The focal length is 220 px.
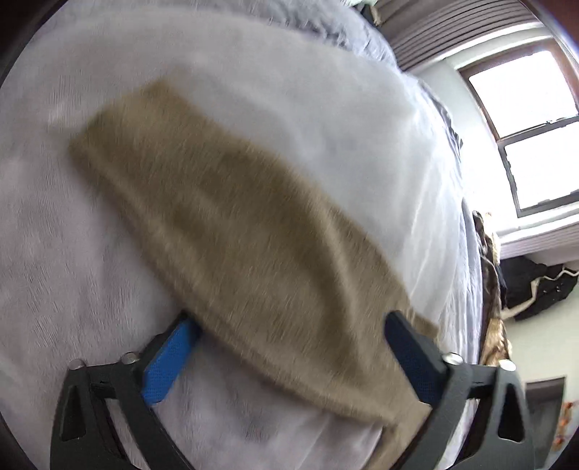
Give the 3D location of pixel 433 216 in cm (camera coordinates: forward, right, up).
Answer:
(27.9, 21.3, 4.1)

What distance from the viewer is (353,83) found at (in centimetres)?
21.6

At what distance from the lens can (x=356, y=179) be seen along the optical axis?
159mm

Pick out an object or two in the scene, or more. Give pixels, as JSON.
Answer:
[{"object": "bright window", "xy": [524, 126]}]

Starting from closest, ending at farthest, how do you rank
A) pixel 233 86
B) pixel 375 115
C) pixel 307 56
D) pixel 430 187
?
pixel 233 86 < pixel 307 56 < pixel 375 115 < pixel 430 187

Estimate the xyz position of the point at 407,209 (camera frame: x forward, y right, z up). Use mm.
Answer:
(212, 125, 36)

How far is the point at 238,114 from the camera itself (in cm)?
10.8

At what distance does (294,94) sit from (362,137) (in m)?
0.081

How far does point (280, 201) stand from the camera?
0.112 metres

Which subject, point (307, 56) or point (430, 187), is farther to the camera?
point (430, 187)

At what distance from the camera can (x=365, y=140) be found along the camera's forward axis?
0.187m

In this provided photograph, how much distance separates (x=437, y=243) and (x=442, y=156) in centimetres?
40.7

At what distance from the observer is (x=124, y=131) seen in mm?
72

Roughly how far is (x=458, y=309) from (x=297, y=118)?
19.16 inches

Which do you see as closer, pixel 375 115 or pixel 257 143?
pixel 257 143

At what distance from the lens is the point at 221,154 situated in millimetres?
100

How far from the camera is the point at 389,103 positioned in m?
0.283

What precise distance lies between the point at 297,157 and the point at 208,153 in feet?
0.179
